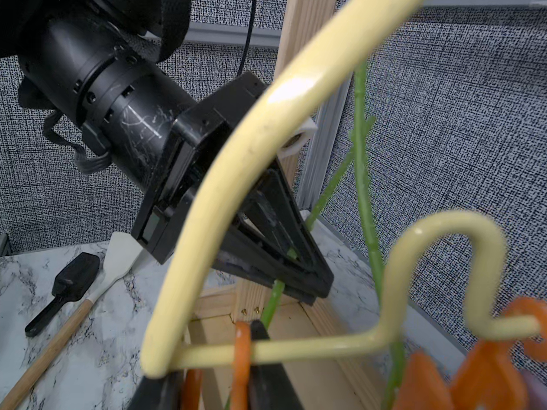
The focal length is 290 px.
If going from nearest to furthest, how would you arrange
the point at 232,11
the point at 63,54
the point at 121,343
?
the point at 63,54, the point at 121,343, the point at 232,11

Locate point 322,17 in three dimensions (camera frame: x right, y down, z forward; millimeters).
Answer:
(48, -180, 299)

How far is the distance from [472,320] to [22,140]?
64.3 cm

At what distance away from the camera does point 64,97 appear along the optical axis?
128 mm

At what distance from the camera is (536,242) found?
49.3 cm

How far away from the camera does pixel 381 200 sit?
2.302ft

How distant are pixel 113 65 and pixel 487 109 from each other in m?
0.566

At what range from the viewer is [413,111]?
0.614 metres

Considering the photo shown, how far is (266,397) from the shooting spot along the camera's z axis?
2.74 inches

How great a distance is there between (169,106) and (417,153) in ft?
1.901

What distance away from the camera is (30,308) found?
407 millimetres

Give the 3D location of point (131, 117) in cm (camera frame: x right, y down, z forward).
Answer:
(-6.9, -4.0, 12.7)

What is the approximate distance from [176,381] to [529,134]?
1.875 ft

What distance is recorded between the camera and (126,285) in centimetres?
48.8

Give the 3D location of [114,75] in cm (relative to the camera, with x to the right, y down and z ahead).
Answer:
(-7.9, -6.0, 12.8)

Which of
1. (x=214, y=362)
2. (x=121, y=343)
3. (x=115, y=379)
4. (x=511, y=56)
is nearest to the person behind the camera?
(x=214, y=362)

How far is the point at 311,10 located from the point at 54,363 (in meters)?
0.512

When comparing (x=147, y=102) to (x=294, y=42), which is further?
(x=294, y=42)

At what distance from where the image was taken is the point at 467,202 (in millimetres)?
564

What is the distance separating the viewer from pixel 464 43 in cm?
52.7

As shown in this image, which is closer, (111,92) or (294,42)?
(111,92)

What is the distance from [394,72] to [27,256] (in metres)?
0.800

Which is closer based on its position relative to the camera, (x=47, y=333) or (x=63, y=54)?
(x=63, y=54)
